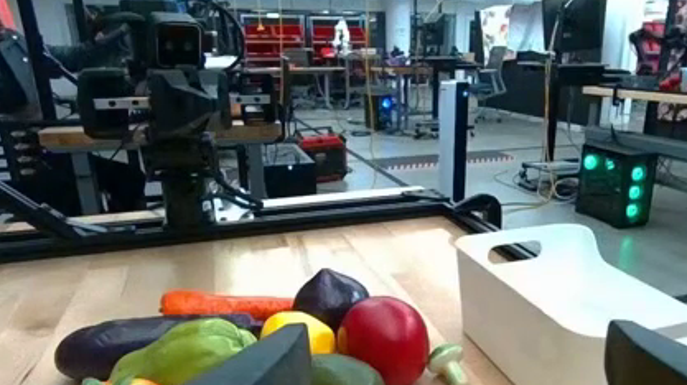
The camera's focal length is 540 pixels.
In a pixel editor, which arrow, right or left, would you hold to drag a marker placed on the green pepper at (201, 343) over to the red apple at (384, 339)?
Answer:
Right
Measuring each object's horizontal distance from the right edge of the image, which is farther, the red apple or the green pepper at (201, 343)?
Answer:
The green pepper
